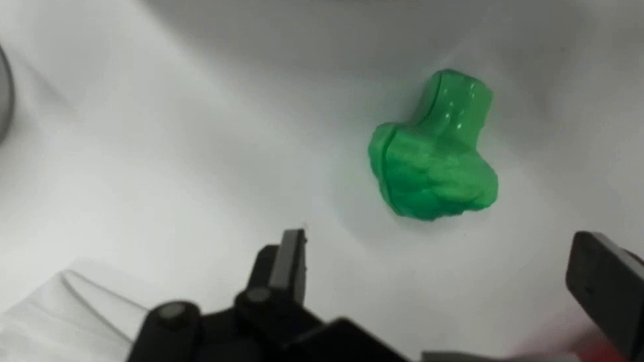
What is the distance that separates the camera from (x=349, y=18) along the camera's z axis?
21.2 cm

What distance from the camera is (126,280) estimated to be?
267mm

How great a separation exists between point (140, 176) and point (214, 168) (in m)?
0.038

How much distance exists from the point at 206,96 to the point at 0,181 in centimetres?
11.9

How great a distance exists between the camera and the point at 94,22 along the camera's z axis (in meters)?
0.224

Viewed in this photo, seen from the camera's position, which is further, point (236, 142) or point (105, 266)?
point (105, 266)

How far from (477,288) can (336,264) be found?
75 mm

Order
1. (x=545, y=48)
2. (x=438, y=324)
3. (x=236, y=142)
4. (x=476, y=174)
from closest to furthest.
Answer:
(x=476, y=174) < (x=545, y=48) < (x=236, y=142) < (x=438, y=324)

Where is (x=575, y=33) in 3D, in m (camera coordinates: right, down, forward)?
(0.109, -0.063, 0.204)

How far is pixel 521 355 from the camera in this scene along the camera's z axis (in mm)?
259

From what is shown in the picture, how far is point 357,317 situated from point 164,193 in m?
0.120

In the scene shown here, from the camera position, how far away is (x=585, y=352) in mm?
252

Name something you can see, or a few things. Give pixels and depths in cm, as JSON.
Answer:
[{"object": "broccoli", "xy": [429, 158], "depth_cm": 18.0}]

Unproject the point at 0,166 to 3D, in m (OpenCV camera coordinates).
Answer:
(-0.161, -0.007, 0.252)

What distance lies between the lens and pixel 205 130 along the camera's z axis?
23.5cm

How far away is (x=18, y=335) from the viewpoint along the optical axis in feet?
0.851

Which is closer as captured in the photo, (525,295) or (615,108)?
(615,108)

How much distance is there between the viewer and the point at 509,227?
0.773ft
